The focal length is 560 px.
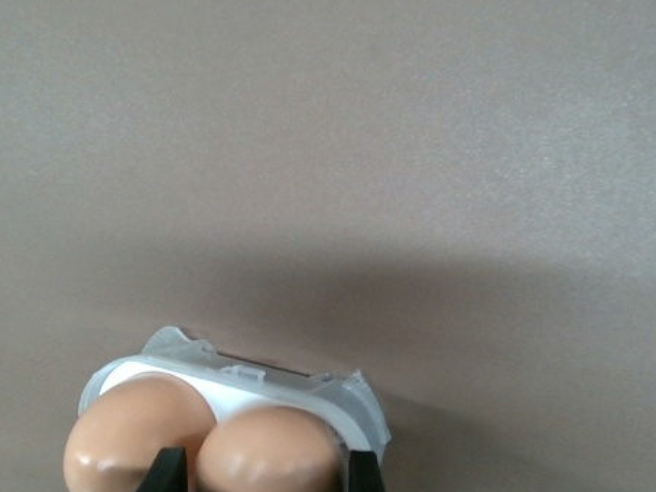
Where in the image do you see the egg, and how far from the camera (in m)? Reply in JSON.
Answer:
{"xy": [270, 485], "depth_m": 0.137}

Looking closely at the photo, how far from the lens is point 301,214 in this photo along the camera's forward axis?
198 millimetres

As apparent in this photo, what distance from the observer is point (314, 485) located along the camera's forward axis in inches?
5.55

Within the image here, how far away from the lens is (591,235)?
0.574 ft

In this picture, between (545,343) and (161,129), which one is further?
(161,129)

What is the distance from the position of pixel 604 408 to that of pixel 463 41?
0.12 m

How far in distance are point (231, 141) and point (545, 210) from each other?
0.11 meters

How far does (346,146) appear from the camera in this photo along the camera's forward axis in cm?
19.4

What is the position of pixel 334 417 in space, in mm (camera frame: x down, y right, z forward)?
(49, 2, 158)

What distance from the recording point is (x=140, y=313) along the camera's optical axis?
0.706 ft

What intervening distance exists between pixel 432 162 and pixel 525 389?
80 mm

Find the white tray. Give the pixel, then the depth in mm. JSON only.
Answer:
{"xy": [233, 371], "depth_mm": 176}

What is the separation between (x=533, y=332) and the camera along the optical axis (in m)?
0.18

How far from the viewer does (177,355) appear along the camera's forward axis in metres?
0.19

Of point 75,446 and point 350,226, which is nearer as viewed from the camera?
point 75,446

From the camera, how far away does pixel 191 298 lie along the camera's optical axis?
20.9cm

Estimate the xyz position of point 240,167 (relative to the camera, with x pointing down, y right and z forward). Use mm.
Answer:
(-28, -32, 203)

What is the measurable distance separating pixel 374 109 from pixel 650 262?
98 millimetres

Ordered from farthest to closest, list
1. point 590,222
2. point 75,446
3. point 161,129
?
point 161,129 > point 590,222 > point 75,446
